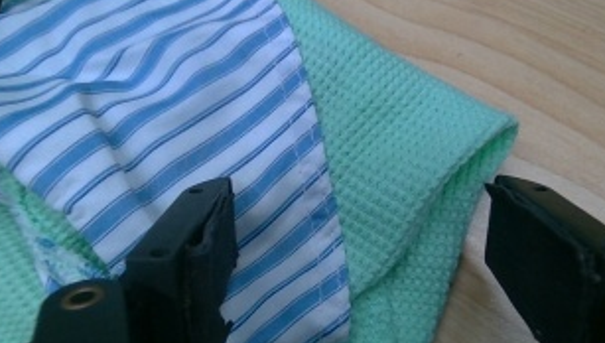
Distance of the spot at (416, 241) from the lens? Use centimeters.
Answer: 9.3 centimetres.
What's the depth to the spot at (263, 302)? Use centimeters.
Answer: 8.7 centimetres.
Next, the distance between the spot at (263, 302) and the spot at (499, 16). Use centimeters.
Answer: 12.5 centimetres.
distance from the spot at (267, 241) to the spot at (416, 241)? Use centimeters.
Answer: 3.3 centimetres.
